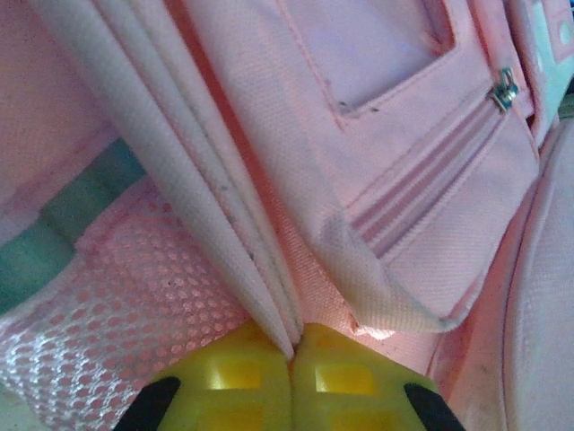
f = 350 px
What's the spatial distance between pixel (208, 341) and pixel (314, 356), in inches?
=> My estimate is 1.0 inches.
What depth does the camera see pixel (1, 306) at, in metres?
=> Looks like 0.069 metres.
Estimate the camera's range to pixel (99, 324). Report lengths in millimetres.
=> Somewhere near 73 millimetres.
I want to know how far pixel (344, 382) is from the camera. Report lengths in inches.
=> About 2.8 inches.
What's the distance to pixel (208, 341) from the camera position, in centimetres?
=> About 8.1 centimetres.
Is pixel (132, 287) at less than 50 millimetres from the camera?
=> no
